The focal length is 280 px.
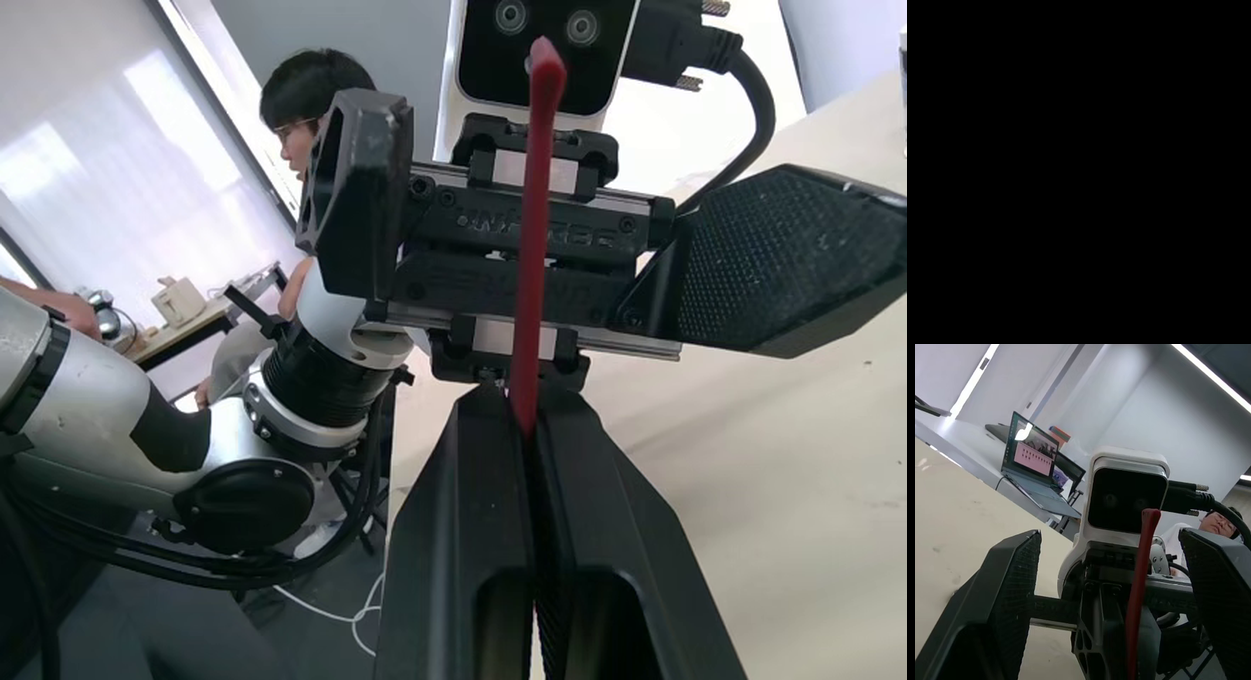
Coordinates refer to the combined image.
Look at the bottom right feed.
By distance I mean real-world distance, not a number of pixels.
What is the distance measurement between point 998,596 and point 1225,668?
5.8 cm

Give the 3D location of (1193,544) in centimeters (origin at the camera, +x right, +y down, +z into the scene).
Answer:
(3.6, 1.1, 8.8)

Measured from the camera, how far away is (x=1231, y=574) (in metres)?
0.07

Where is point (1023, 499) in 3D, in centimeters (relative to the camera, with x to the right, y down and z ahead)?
(-21.0, -4.5, 98.3)

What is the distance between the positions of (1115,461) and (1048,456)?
3.741ft

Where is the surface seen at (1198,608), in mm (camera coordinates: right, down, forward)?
(36, 30, 83)

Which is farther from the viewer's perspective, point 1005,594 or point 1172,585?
point 1172,585

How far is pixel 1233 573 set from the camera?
0.213 ft

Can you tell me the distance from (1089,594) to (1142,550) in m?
0.05

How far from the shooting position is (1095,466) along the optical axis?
0.15 meters

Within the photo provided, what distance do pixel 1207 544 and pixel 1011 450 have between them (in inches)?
40.75

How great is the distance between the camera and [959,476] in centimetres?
61.2

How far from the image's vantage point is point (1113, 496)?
152mm

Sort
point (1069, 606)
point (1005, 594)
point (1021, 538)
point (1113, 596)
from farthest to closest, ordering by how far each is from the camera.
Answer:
point (1069, 606), point (1113, 596), point (1021, 538), point (1005, 594)

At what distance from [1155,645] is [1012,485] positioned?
940mm

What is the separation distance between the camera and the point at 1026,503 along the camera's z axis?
98.4cm

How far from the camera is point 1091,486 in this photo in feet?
0.50

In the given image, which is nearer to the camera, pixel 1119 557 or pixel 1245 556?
pixel 1245 556

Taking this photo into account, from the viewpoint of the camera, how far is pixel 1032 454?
1141 millimetres

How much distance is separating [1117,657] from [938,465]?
0.61 meters

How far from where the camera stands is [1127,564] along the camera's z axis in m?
0.14

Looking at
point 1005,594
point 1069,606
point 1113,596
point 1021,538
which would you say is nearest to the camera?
point 1005,594
